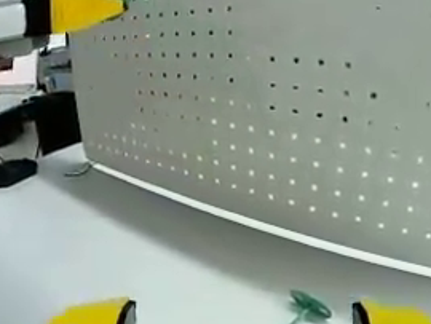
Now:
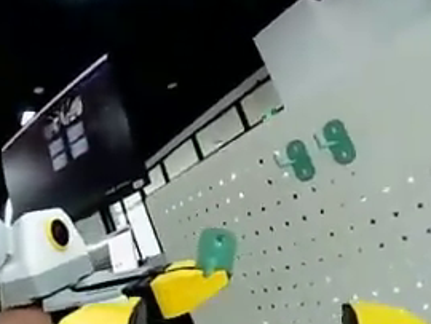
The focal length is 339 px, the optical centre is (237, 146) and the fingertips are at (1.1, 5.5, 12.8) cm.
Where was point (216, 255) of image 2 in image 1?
out of view
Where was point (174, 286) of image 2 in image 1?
[71, 1]
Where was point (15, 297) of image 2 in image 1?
out of view
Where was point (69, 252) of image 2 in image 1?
out of view
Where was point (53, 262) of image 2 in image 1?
out of view
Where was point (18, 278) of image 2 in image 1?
out of view
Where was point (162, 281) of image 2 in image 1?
out of view
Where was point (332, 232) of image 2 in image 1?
[233, 45]
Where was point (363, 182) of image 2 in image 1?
[277, 5]
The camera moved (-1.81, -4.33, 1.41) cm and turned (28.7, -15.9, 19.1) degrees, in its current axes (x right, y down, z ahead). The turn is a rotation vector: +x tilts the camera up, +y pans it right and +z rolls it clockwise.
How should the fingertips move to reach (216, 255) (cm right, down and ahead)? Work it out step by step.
Match in image 1: out of view, so can't triangulate
Depth by eye ≈ 21.2 cm
Right of the camera ≈ -1.3 cm
Down from the camera ≈ 7.1 cm
Offset = (right, down, depth) - fingertips = (-1.3, 7.1, 21.2) - (1.1, 5.5, 12.8) = (-2.4, 1.6, 8.4) cm
Between the fingers? no
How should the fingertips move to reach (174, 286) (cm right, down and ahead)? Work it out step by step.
Match in image 1: (71, 1)
Lens distortion: too large to triangulate
Depth by eye ≈ 19.6 cm
Right of the camera ≈ -3.9 cm
Down from the camera ≈ 8.7 cm
Offset = (right, down, depth) - fingertips = (-3.9, 8.7, 19.6) - (1.1, 5.5, 12.8) = (-5.0, 3.2, 6.8) cm
Between the fingers? no
